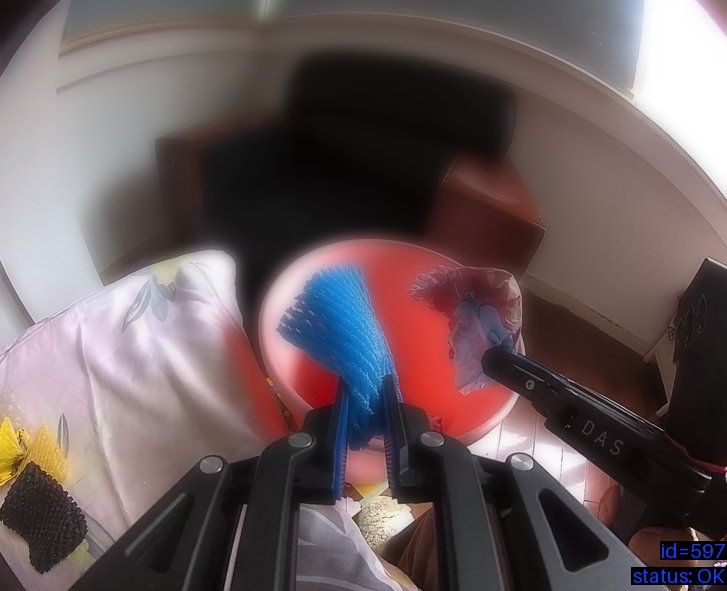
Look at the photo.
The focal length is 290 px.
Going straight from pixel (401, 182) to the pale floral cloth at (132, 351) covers 81.1 centimetres.
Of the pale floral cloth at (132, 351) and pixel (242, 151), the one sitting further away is pixel (242, 151).
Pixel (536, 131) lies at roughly 78.7 centimetres from the camera.
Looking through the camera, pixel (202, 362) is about 20.2 centimetres away.
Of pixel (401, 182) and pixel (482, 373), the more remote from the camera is pixel (401, 182).
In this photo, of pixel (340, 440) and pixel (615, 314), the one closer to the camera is pixel (340, 440).
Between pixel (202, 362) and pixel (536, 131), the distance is 114.7 centimetres.
